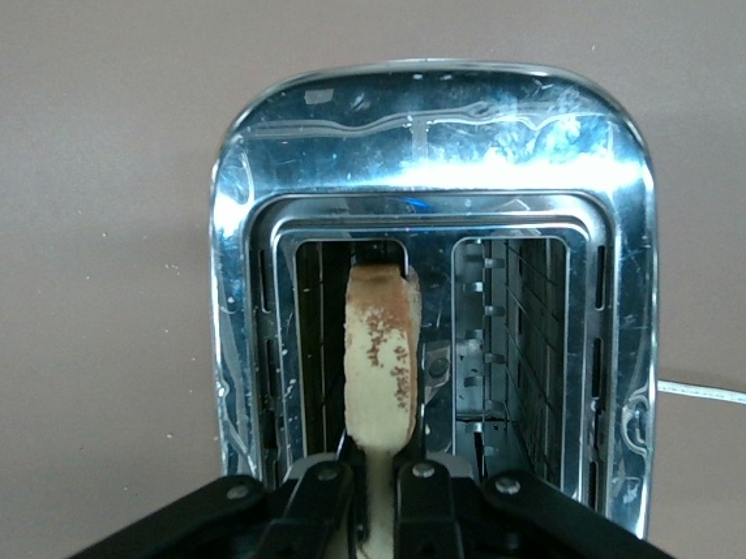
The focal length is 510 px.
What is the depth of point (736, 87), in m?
0.324
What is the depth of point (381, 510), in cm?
13.2
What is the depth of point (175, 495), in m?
0.379
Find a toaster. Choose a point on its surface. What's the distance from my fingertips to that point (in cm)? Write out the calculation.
Where the fingertips would meet: at (387, 431), depth ≈ 16.4 cm
Toaster: at (493, 177), depth ≈ 16.0 cm
Forward = object depth - fingertip depth = 16.0 - 16.4 = -0.4 cm
Right of the fingertips ≈ 3.4 cm
Down from the fingertips ≈ -8.2 cm
Straight-line distance = √(forward² + right² + down²) = √((-0.4)² + 3.4² + (-8.2)²) = 8.9 cm
